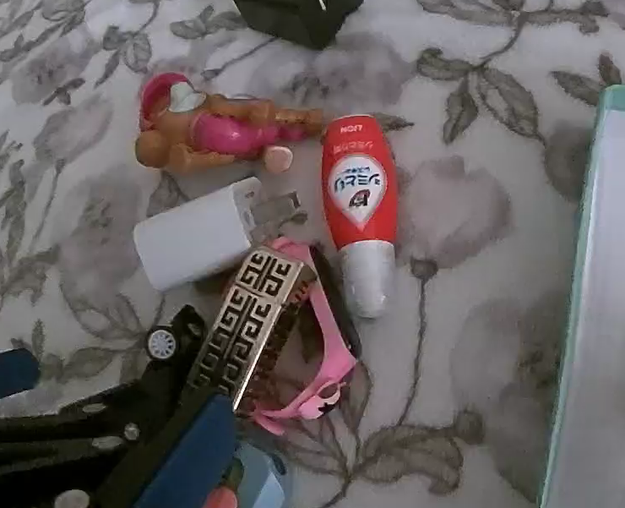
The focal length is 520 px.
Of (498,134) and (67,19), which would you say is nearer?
(498,134)

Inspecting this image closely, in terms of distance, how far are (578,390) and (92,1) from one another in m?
0.396

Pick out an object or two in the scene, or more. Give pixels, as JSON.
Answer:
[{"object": "teal tray", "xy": [573, 288]}]

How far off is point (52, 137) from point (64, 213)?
0.062m

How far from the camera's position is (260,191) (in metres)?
0.207

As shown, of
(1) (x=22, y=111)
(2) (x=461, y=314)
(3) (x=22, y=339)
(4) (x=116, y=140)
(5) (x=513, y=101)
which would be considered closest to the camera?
(2) (x=461, y=314)

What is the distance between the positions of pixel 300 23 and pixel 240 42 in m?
0.049

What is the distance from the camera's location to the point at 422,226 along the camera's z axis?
0.193 meters

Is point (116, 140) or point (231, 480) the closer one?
point (231, 480)

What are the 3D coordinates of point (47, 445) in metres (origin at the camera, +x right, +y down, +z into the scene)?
(-0.070, 0.047, 0.114)

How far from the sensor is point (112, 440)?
12.3 centimetres

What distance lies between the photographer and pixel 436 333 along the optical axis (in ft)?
0.582

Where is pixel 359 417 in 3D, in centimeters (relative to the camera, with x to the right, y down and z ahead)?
(1.5, 5.7, 17.7)

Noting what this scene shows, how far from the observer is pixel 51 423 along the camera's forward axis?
4.86 inches

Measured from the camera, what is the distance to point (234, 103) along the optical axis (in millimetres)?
198

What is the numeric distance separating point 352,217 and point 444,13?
118mm

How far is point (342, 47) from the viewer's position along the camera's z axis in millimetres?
236

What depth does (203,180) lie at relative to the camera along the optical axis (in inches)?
9.22
